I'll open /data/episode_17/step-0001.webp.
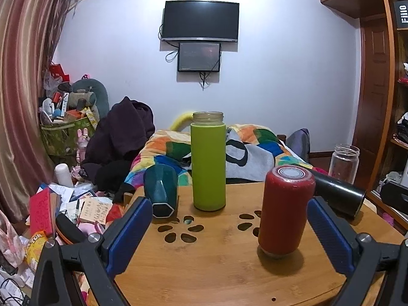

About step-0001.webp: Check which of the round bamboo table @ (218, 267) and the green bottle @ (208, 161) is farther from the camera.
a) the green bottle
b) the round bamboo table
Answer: a
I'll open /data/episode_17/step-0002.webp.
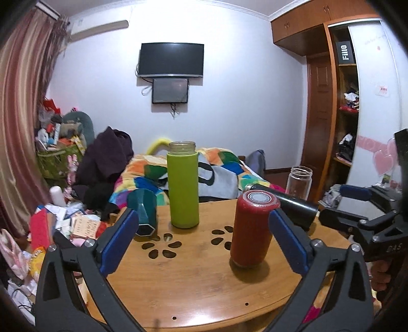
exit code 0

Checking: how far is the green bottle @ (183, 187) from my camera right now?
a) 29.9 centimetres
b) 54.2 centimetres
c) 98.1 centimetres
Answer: a
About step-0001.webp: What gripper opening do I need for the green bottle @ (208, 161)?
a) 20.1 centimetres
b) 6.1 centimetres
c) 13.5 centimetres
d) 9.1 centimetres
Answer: b
